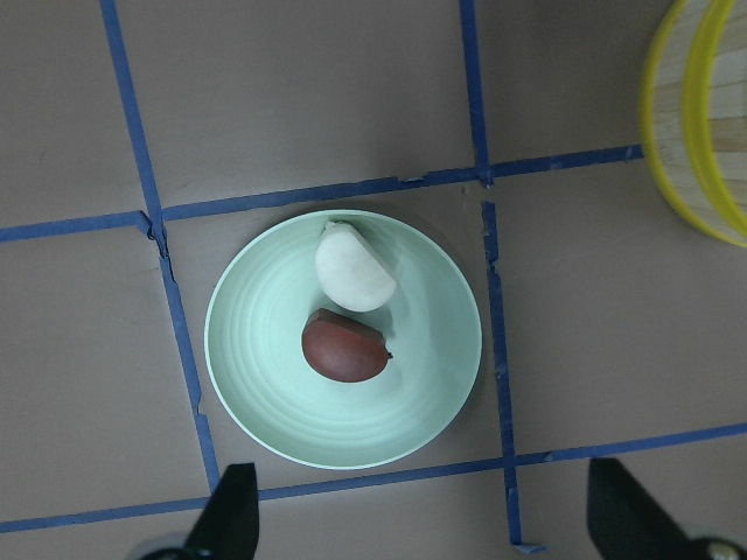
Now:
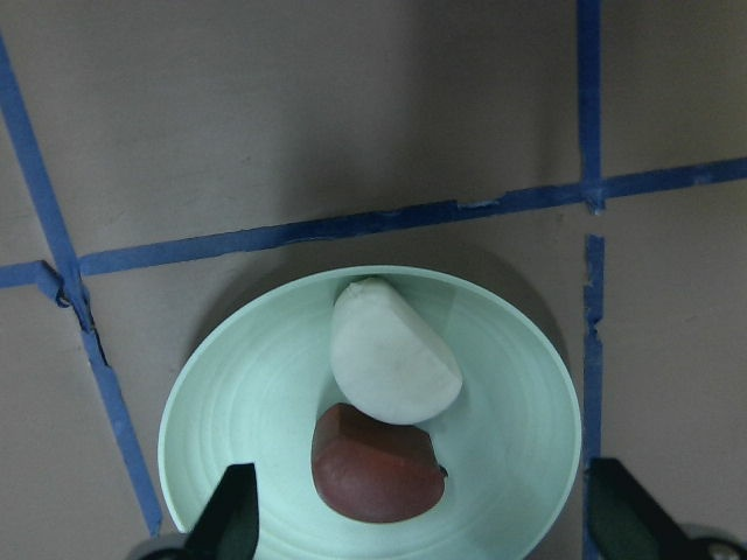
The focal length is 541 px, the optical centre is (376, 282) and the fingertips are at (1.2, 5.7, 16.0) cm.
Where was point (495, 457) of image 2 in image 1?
[429, 355]
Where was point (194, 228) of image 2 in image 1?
[233, 191]
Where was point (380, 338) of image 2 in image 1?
[343, 249]
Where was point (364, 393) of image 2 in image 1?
[334, 287]
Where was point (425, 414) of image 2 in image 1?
[373, 303]
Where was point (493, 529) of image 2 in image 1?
[430, 409]
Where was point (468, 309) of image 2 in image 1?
[405, 247]
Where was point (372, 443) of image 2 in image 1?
[340, 324]
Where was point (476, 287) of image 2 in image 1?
[408, 226]
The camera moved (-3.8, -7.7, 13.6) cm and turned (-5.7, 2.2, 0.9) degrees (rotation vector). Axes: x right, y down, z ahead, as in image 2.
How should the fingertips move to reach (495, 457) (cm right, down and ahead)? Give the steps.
Match in image 1: (429, 355)
Lens distortion: small
Without the rotation = (429, 355) rotated by (5.7, -2.2, -0.9) degrees = (408, 300)
Disparity in y = 300 - 457 = -157 px
Pixels from centre = 300 - 282 = 18 px
Depth = (focal length * move down - pixels from centre * move ahead) / disparity = (541 * (-7.7) - 18 * 13.6) / (-157) = (-4165.7 - 244.8) / (-157) = -4410.5 / (-157) = 28.1 cm
Right of the camera = (x - centre x) * depth / focal length = (495 - 376) * 28.1 / 541 = 6.2 cm
Down from the camera = (y - centre y) * depth / focal length = (457 - 282) * 28.1 / 541 = 9.1 cm
Offset = (right, down, depth) - fingertips = (6.2, 9.1, 28.1) - (1.2, 5.7, 16.0) = (5.0, 3.4, 12.1) cm
Between the fingers? no
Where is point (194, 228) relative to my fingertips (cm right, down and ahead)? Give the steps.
Match in image 1: (233, 191)
Lens distortion: small
Without the rotation = (233, 191) rotated by (5.7, -2.2, -0.9) degrees = (205, 136)
Disparity in y = 136 - 228 = -92 px
Pixels from centre = 136 - 282 = -146 px
Depth = (focal length * move down - pixels from centre * move ahead) / disparity = (541 * (-7.7) - (-146) * 13.6) / (-92) = (-4165.7 - (-1985.6)) / (-92) = -2180.1 / (-92) = 23.7 cm
Right of the camera = (x - centre x) * depth / focal length = (194 - 376) * 23.7 / 541 = -8.0 cm
Down from the camera = (y - centre y) * depth / focal length = (228 - 282) * 23.7 / 541 = -2.4 cm
Offset = (right, down, depth) - fingertips = (-8.0, -2.4, 23.7) - (1.2, 5.7, 16.0) = (-9.2, -8.1, 7.7) cm
Between the fingers? no
